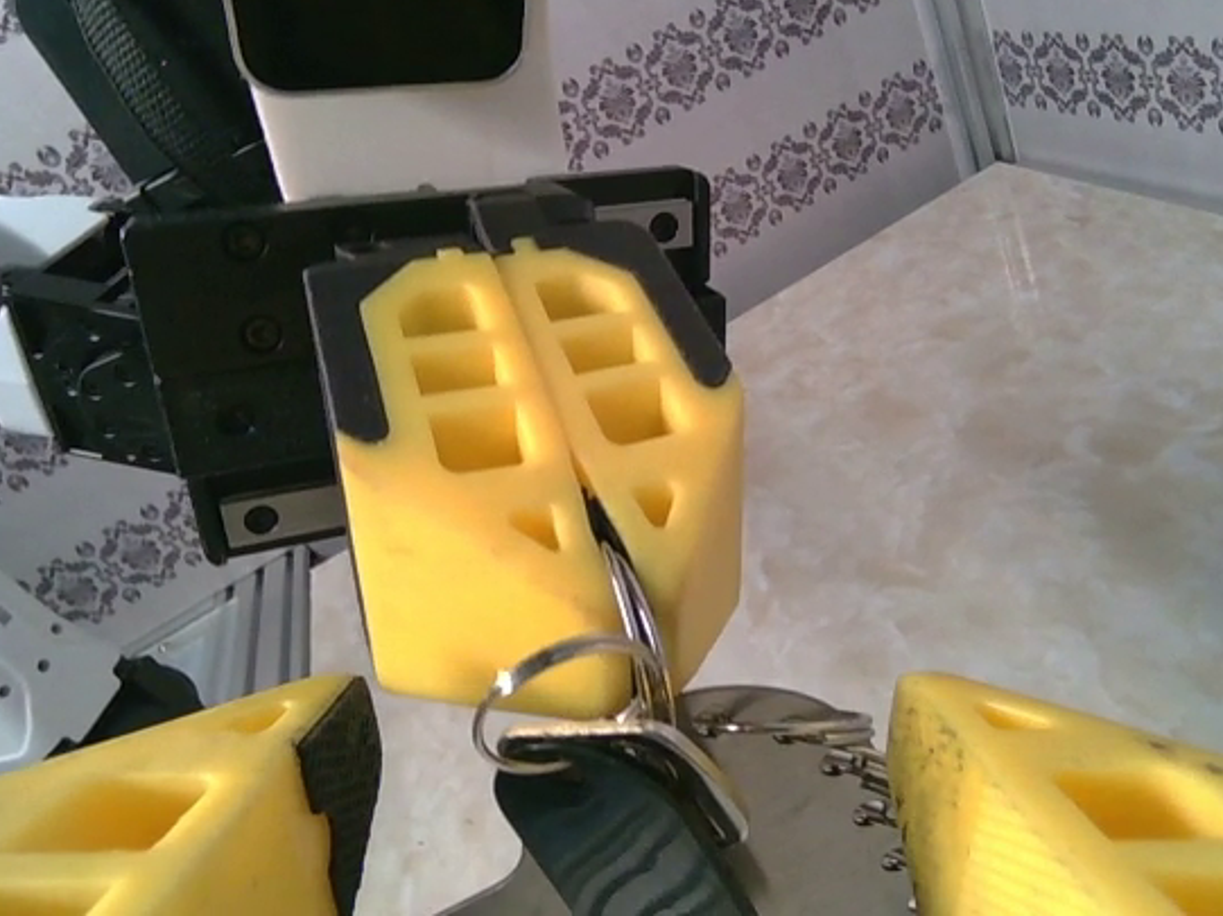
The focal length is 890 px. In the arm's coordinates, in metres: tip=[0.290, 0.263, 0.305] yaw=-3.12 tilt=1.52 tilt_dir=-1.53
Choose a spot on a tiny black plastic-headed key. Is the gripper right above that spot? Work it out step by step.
Tiny black plastic-headed key: pixel (622, 849)
Where the gripper would land: (632, 718)
Offset right in the picture ≈ -0.004 m
Offset up in the picture ≈ -0.009 m
Picture right, in the arm's axes = (cos(yaw), sin(yaw)) = (cos(-3.12), sin(-3.12)) = (-1.000, -0.022)
Picture up, in the arm's axes = (-sin(yaw), cos(yaw)) = (0.022, -1.000)
Move = offset right * picture right + offset up * picture up = -0.004 * (-1.000, -0.022) + (-0.009) * (0.022, -1.000) = (0.004, 0.009) m
Target = tip + move = (0.290, 0.263) + (0.004, 0.009) = (0.294, 0.272) m
Length of the move = sqrt(0.004^2 + 0.009^2) = 0.010 m
Lined up (within 0.02 m)? 0.010 < 0.02, so yes
